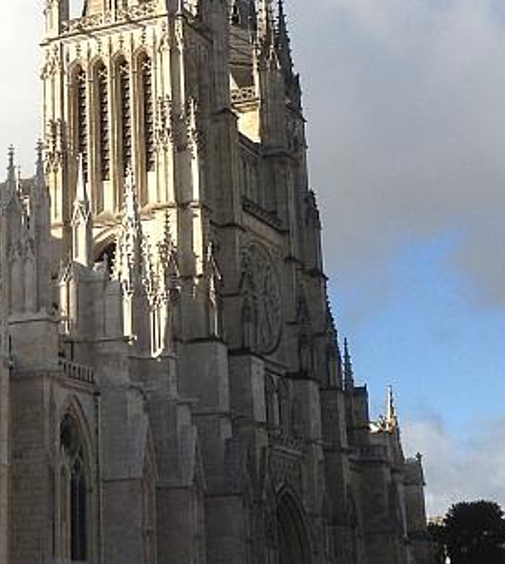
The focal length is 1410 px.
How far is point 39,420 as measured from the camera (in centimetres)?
4408

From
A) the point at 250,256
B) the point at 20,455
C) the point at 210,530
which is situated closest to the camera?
the point at 20,455

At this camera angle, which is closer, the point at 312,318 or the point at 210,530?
the point at 210,530

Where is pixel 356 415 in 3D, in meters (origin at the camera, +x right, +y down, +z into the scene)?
(5.56, 7.08, 76.14)

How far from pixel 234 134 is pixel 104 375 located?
19.0 meters

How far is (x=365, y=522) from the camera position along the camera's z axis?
7418 centimetres

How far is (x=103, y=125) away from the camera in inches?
2522

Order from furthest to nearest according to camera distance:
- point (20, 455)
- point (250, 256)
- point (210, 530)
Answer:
point (250, 256)
point (210, 530)
point (20, 455)

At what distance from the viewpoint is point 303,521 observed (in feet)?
209

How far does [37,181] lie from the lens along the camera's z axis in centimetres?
4924

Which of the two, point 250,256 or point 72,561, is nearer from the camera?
point 72,561

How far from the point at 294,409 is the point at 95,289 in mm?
19420

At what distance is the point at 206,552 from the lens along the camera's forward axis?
179ft

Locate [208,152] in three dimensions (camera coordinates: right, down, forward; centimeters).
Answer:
(-199, -587, 6375)

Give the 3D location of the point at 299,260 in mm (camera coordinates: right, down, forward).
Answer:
(2408, -1120, 71749)

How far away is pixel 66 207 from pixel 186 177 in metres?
5.86

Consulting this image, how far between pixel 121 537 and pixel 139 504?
3.99ft

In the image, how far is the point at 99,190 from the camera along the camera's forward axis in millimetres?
63170

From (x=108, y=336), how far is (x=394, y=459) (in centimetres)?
3343

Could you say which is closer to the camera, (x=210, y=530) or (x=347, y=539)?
(x=210, y=530)

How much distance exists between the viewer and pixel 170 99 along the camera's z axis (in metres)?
61.9

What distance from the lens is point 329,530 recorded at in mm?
66474

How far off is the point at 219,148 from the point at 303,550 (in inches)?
725
